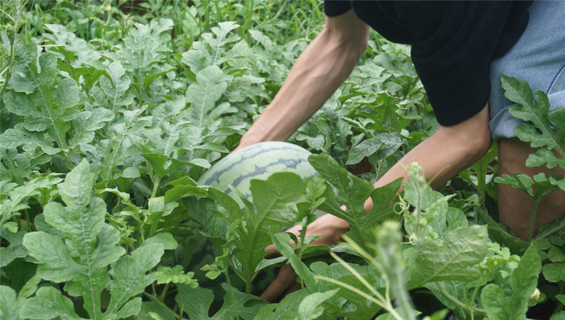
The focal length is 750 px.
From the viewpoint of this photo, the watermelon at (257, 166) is 5 feet away.
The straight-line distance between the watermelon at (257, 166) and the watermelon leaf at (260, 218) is 1 foot.
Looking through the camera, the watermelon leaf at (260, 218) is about 4 feet away.
